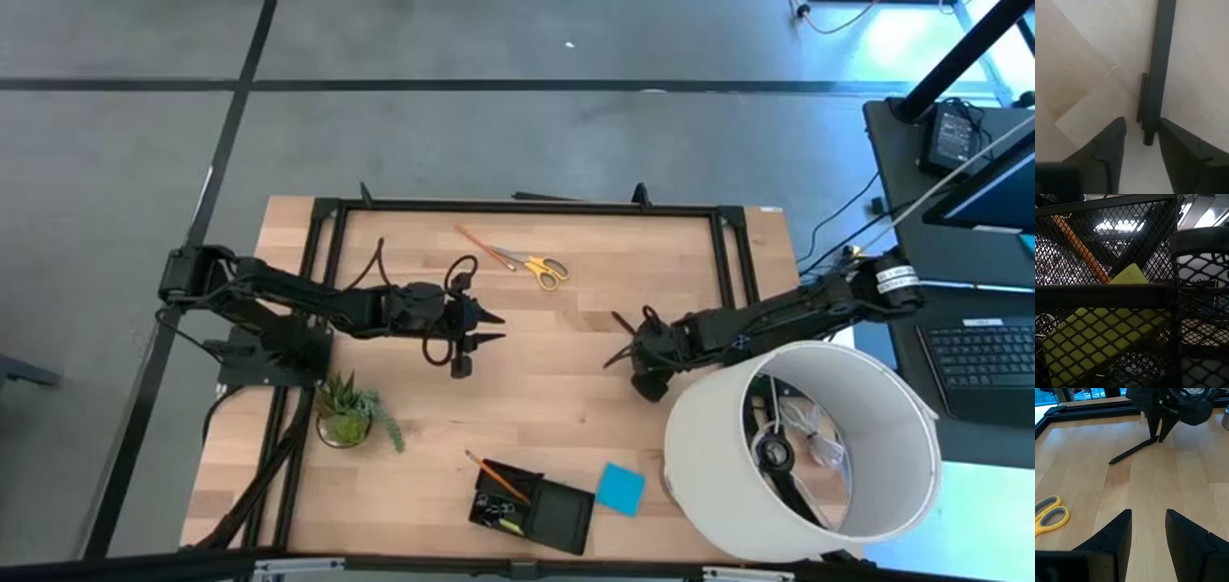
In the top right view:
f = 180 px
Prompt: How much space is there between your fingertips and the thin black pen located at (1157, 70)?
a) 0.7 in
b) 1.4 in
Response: b

